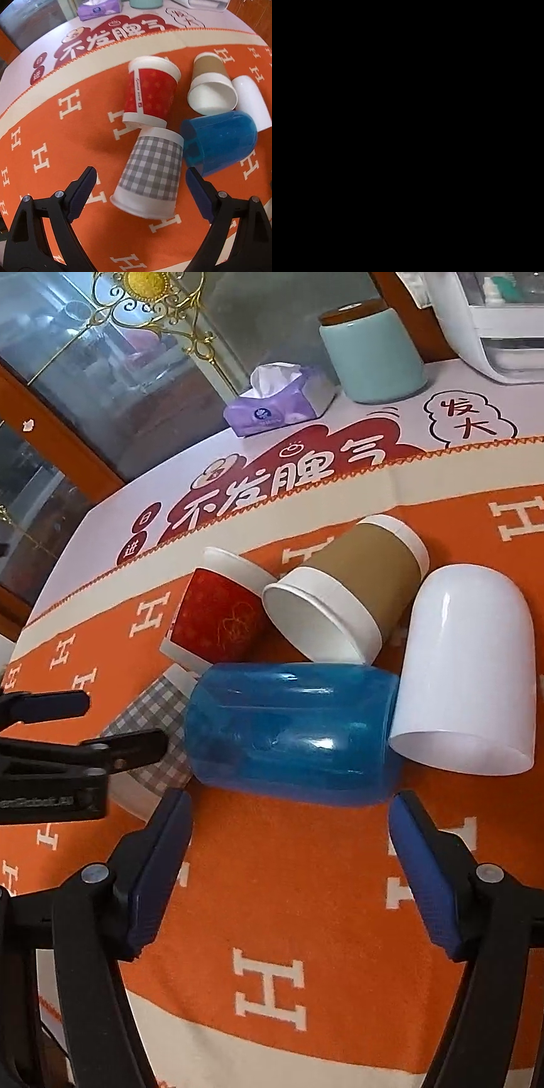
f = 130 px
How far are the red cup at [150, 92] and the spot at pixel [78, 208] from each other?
My estimate is 5.4 inches.
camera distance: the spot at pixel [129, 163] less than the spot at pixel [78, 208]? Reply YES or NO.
NO
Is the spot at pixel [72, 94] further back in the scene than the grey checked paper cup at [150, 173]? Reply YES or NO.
YES
